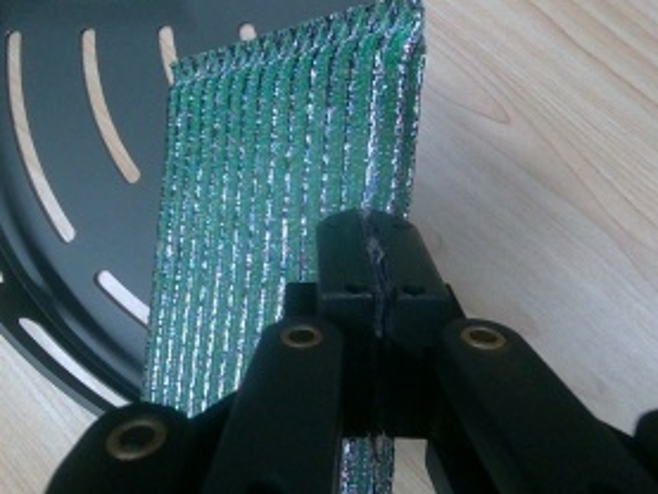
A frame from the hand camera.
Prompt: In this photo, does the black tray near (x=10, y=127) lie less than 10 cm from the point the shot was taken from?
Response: no

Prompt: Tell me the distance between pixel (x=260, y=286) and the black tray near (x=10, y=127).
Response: About 18.7 cm apart.

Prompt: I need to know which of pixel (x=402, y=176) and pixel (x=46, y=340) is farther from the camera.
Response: Pixel (x=46, y=340) is the farther one.

